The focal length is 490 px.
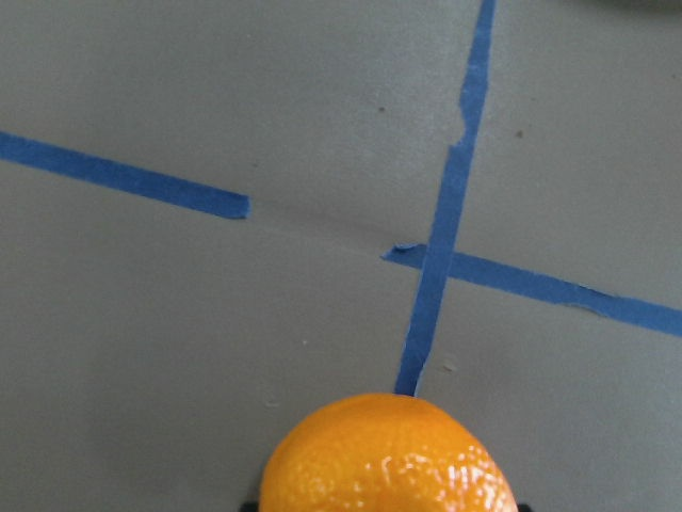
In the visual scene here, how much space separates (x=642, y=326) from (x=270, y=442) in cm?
14.9

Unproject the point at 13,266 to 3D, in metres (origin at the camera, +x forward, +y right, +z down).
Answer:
(0.183, -0.122, 0.004)

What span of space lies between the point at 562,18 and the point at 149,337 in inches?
8.44

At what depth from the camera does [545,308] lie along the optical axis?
191 millimetres

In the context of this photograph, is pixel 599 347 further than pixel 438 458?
Yes

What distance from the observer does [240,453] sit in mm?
177

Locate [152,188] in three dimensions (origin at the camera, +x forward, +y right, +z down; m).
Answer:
(0.191, -0.073, -0.026)

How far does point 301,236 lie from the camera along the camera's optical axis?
189 mm

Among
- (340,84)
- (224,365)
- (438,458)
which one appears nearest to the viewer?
(438,458)

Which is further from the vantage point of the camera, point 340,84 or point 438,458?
point 340,84

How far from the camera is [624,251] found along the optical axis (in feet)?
0.643

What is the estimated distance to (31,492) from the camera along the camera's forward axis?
0.556ft

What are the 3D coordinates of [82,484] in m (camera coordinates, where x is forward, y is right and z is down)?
(0.172, -0.091, 0.081)

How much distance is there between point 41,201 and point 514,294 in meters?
0.185

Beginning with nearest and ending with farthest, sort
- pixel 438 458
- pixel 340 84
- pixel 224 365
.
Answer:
1. pixel 438 458
2. pixel 224 365
3. pixel 340 84

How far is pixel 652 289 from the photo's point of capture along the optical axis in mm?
194

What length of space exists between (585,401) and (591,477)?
0.089ft

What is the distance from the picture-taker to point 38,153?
0.626 feet

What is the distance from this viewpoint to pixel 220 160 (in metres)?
0.194

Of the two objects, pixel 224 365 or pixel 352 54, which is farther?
pixel 352 54

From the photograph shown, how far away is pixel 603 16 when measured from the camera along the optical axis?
0.702ft

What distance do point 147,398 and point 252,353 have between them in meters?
0.040

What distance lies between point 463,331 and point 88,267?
14.3cm
